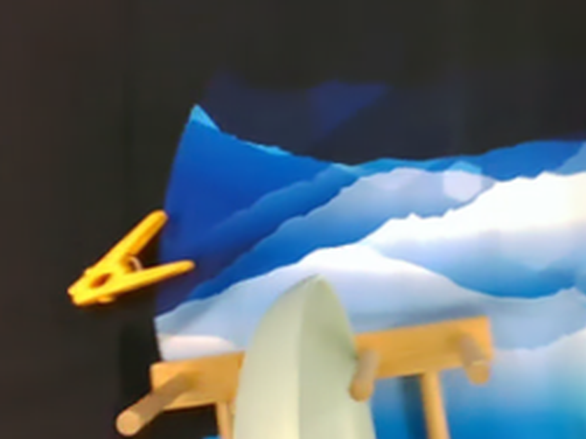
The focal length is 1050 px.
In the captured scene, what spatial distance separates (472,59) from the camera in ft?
1.612

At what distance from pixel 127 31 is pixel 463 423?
245 millimetres

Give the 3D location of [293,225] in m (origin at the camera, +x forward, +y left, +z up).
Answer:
(0.501, 0.000, -0.003)

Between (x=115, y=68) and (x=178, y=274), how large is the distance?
0.336 ft

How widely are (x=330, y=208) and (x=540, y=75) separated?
117 mm

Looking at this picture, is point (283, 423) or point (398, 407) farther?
point (398, 407)

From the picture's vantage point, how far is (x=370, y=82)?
1.632 feet

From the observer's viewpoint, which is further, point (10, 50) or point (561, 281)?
point (10, 50)

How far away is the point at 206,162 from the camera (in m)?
0.506

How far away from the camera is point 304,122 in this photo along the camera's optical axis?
1.643ft

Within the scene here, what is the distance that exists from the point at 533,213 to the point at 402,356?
9.1 centimetres

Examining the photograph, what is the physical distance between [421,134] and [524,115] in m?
0.049

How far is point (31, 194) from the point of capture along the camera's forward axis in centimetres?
51.6

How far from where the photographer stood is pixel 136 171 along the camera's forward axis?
0.510 m

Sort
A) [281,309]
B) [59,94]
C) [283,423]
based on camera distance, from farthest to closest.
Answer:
[59,94] → [281,309] → [283,423]

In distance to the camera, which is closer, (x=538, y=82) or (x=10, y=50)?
(x=538, y=82)

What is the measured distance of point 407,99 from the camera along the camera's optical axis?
1.624 feet

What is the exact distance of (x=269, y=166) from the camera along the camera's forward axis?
503 mm

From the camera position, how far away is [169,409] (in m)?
0.505

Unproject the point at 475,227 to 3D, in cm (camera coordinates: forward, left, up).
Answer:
(49.0, -8.6, -0.4)

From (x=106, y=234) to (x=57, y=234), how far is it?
0.93 inches

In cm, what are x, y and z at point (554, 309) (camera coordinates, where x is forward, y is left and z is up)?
(48.5, -12.2, -4.2)

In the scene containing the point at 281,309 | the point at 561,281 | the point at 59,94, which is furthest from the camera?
the point at 59,94
